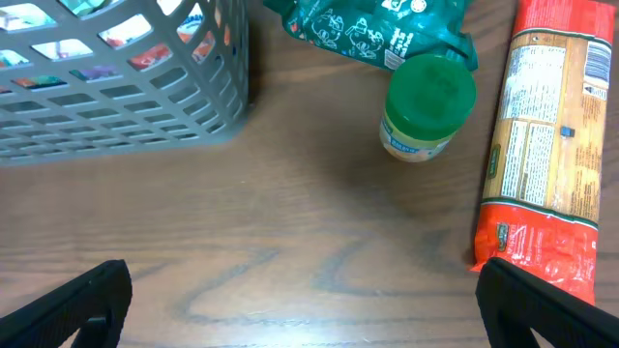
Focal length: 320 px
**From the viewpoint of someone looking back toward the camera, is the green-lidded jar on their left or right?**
left

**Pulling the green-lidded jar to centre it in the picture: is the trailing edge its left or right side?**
right

